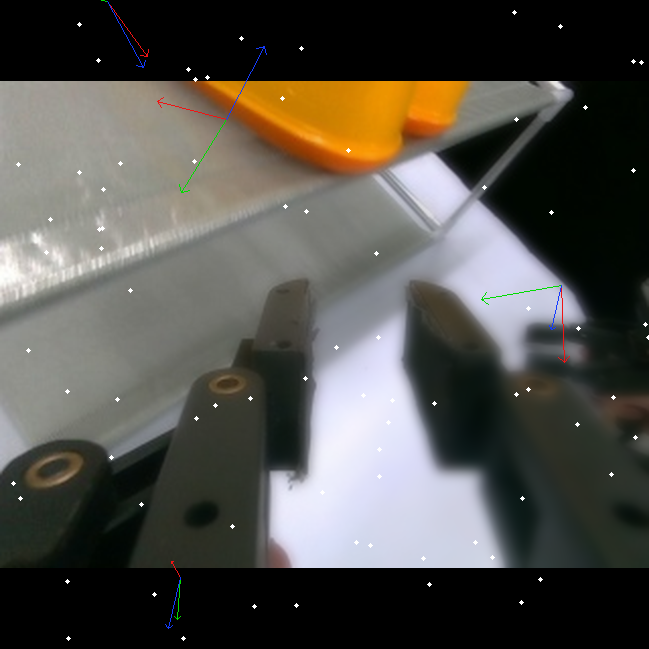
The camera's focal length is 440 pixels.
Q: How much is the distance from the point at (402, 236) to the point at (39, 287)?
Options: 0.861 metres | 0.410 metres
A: 0.410 metres
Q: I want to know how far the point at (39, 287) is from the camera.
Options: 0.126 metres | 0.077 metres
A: 0.126 metres
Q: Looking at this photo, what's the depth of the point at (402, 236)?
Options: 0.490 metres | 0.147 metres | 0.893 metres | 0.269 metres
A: 0.490 metres
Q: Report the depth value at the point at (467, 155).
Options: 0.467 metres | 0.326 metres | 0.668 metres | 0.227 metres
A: 0.668 metres
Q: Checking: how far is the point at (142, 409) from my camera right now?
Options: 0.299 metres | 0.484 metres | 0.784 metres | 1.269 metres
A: 0.299 metres
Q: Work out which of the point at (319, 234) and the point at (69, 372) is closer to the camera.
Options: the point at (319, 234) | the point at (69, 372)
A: the point at (69, 372)
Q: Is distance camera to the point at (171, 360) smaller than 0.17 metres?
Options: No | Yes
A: No
